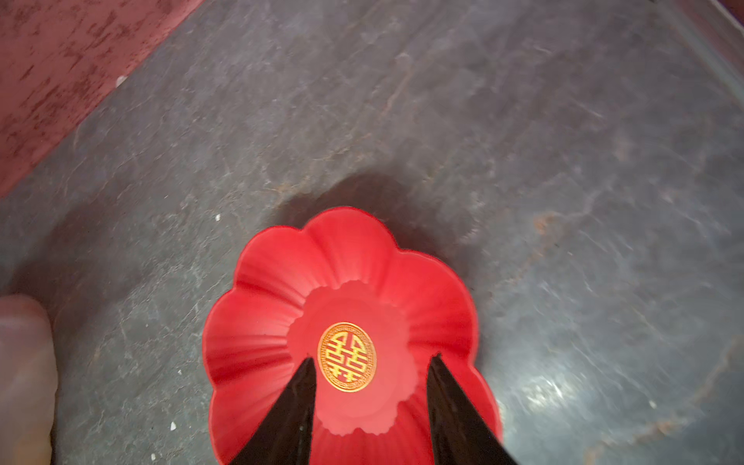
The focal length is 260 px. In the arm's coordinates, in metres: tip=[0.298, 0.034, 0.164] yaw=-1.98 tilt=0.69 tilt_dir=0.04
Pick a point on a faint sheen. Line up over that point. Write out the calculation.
Faint sheen: pixel (543, 390)
Going straight down, the gripper lands at: (419, 312)
Offset right in the image ≈ 0.092 m
Offset up in the image ≈ -0.053 m
Image right, in the arm's axes = (cos(yaw), sin(yaw)) = (cos(-1.98), sin(-1.98)) = (-0.398, -0.917)
Image up, in the arm's axes = (-sin(yaw), cos(yaw)) = (0.917, -0.398)
Move = offset right * image right + offset up * image up = 0.092 * (-0.398, -0.917) + (-0.053) * (0.917, -0.398) = (-0.085, -0.063) m
Target = tip + move = (0.298, 0.034) + (-0.085, -0.063) = (0.213, -0.029) m
Length of the move = sqrt((-0.085)^2 + (-0.063)^2) = 0.106 m
Lined up to begin with (within 0.02 m)? 0.106 >= 0.02, so no
